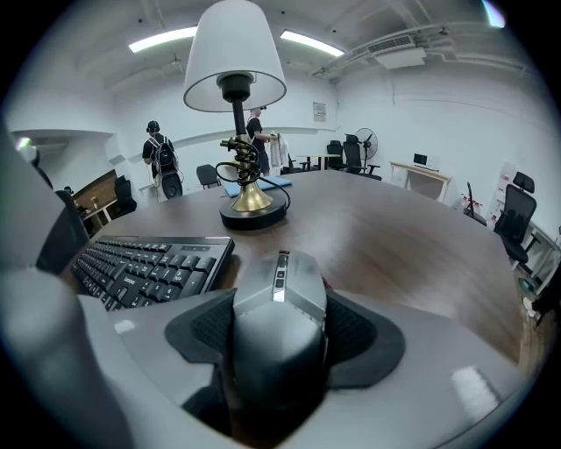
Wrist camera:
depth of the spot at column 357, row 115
About 2873 millimeters.
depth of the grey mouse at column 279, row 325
About 68 millimeters.
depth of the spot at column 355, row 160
About 2211 millimeters.
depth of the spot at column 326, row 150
About 4011 millimeters.
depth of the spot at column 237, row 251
About 174 millimeters.
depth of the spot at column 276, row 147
About 2290 millimeters.
